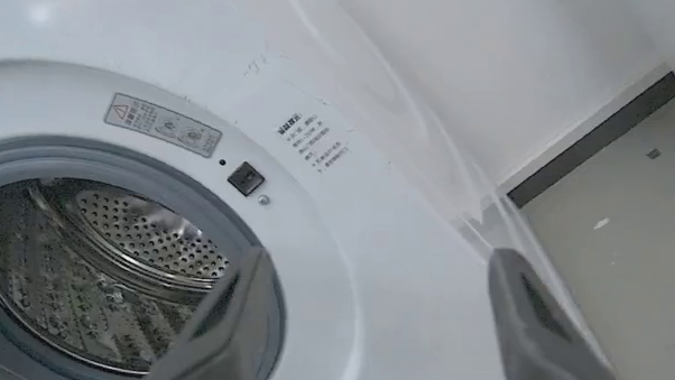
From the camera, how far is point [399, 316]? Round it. 0.48 m
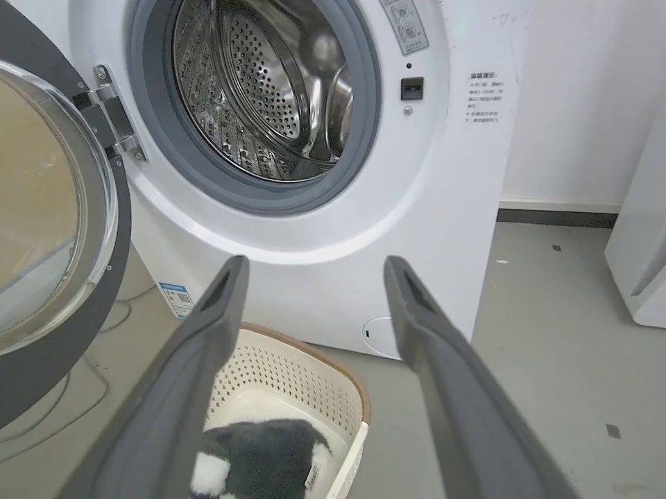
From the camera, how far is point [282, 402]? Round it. 0.61 m
